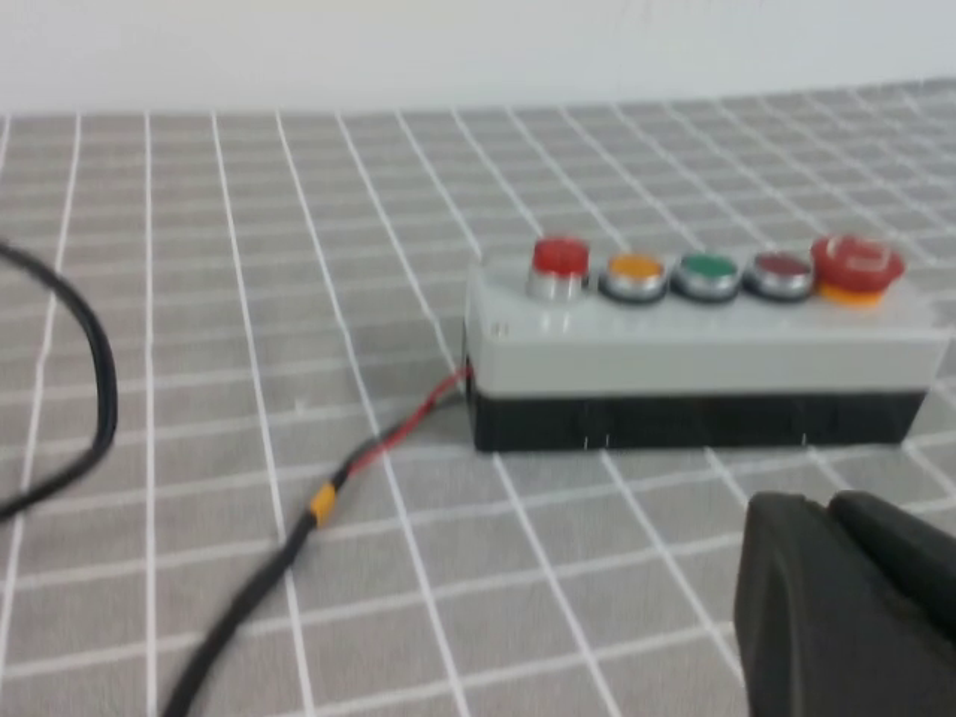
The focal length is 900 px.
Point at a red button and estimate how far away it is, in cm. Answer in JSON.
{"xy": [852, 262], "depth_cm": 39.8}
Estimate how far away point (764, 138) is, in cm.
74.0
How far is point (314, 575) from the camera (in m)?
0.34
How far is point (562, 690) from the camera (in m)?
0.31
